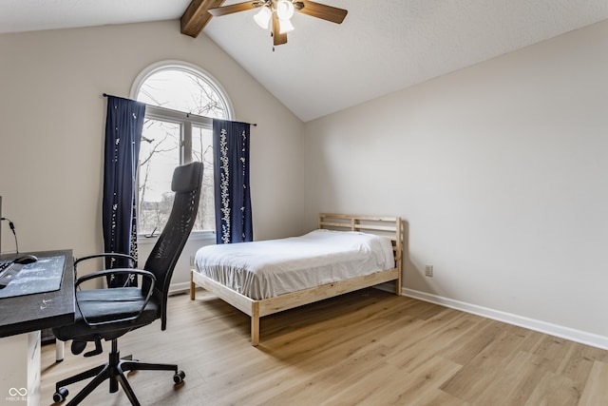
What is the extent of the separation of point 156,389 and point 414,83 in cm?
369

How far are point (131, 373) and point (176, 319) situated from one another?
895mm

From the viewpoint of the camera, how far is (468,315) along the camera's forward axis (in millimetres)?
2928

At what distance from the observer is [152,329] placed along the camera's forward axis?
258 cm

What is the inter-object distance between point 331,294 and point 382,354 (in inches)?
29.2

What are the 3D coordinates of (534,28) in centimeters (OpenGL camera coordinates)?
(192, 145, -247)

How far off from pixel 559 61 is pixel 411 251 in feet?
7.21

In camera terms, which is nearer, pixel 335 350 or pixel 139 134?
pixel 335 350

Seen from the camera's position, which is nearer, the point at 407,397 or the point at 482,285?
the point at 407,397

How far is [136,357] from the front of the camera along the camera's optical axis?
2.11 m

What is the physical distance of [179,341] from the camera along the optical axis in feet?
7.78

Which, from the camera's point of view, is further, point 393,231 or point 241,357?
point 393,231

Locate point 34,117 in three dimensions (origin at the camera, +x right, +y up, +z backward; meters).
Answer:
(-2.48, 0.79, -2.74)

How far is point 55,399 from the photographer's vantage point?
1624 mm

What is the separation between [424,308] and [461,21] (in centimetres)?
274

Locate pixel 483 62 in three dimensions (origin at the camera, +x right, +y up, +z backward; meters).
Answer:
(1.76, 1.38, -2.92)

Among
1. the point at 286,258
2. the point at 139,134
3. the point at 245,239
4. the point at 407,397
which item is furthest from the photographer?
the point at 245,239

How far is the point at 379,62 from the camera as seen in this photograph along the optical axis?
3.32 metres

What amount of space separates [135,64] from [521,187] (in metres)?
4.14

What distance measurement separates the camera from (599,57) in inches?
91.3

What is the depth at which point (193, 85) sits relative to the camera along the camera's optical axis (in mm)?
3965

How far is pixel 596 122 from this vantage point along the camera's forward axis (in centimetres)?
232

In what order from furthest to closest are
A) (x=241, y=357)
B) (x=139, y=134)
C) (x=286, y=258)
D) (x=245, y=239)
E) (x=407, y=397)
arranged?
1. (x=245, y=239)
2. (x=139, y=134)
3. (x=286, y=258)
4. (x=241, y=357)
5. (x=407, y=397)
